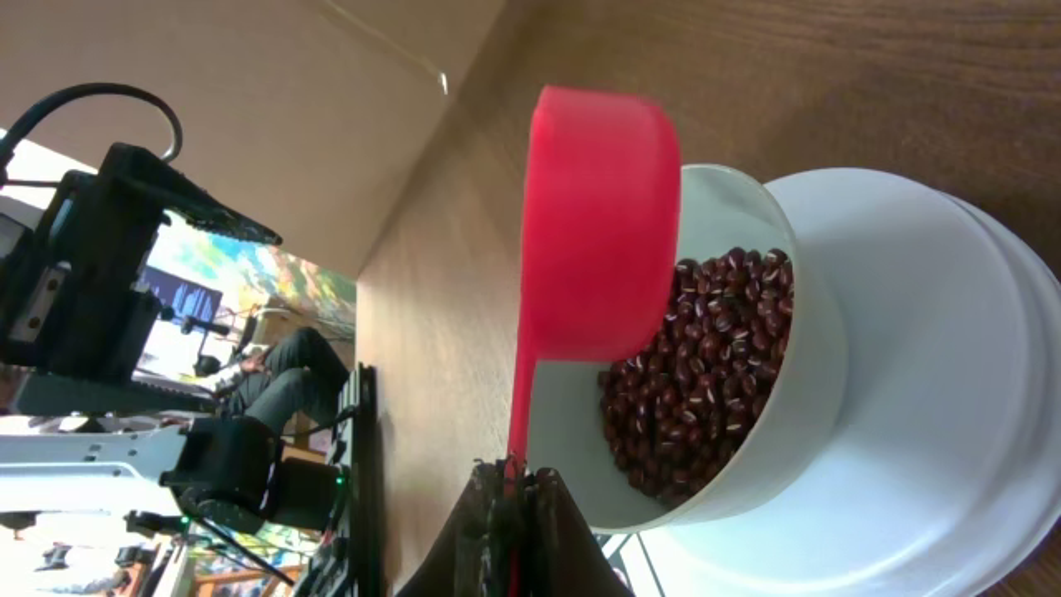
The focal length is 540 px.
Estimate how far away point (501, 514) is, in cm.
7.5
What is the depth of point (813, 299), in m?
0.136
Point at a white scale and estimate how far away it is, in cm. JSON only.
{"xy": [919, 508], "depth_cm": 13.3}
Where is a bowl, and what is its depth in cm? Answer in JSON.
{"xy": [731, 209], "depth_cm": 18.2}
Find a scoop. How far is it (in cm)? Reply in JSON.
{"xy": [602, 193], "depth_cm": 9.9}
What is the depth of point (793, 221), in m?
0.191
